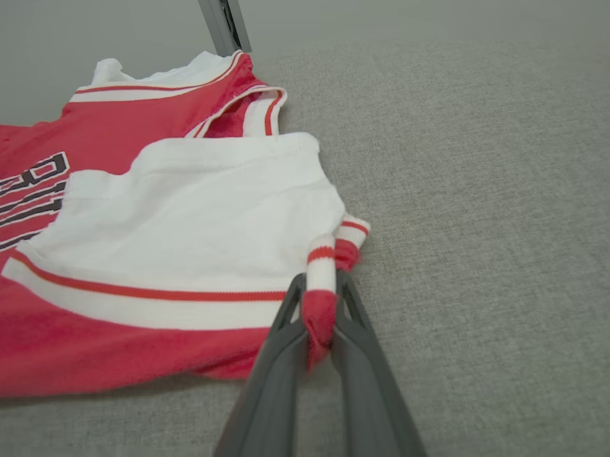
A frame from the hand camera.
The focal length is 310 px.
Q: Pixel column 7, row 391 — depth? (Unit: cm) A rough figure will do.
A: 11
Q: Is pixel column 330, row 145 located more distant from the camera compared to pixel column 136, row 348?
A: yes
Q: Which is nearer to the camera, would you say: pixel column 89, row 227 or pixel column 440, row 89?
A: pixel column 89, row 227
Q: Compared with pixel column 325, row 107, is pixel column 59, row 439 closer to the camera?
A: yes
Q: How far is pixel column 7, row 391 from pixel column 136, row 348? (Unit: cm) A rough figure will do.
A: 6
